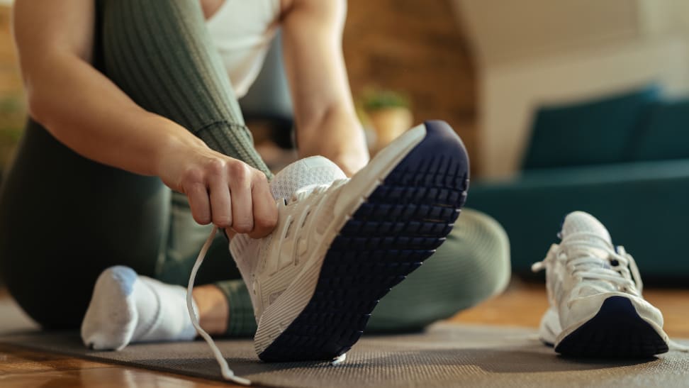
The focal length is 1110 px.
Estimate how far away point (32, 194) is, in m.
1.423
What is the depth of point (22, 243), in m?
1.459
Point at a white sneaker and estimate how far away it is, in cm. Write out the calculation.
Location: (349, 240)
Opposite edges: (255, 336), (455, 134)
Size in the image = √((455 − 255)² + (336 − 134)²) = 284 px
True size ≈ 25.3 cm
Depth = focal length × true size / size in the image = 1110 × 25.3 / 284 = 98.9 cm
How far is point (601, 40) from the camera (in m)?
4.143
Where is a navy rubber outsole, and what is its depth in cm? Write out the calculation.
Location: (380, 247)
Opposite edges: (295, 359), (461, 140)
Size in the image = √((461 − 295)² + (359 − 140)²) = 275 px
True size ≈ 24.1 cm
Depth = focal length × true size / size in the image = 1110 × 24.1 / 275 = 97.3 cm
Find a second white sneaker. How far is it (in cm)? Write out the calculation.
Location: (596, 296)
Opposite edges: (562, 225), (627, 356)
Size in the image = √((627 − 562)² + (356 − 225)²) = 146 px
True size ≈ 14.8 cm
Depth = focal length × true size / size in the image = 1110 × 14.8 / 146 = 112.5 cm
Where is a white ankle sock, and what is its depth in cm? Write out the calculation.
Location: (134, 311)
Opposite edges: (86, 313), (195, 308)
Size in the image = √((195 − 86)² + (313 − 308)²) = 109 px
True size ≈ 12.6 cm
Depth = focal length × true size / size in the image = 1110 × 12.6 / 109 = 128.3 cm
